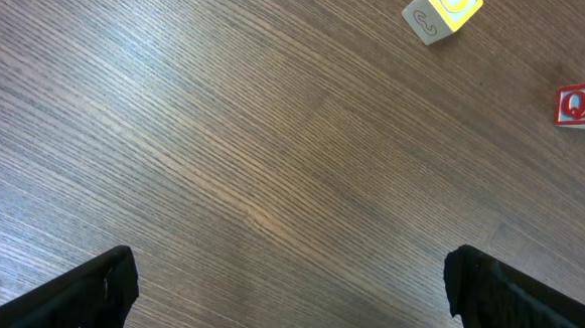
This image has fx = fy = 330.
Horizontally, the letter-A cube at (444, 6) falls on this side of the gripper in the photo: right
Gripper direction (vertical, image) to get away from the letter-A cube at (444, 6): down.
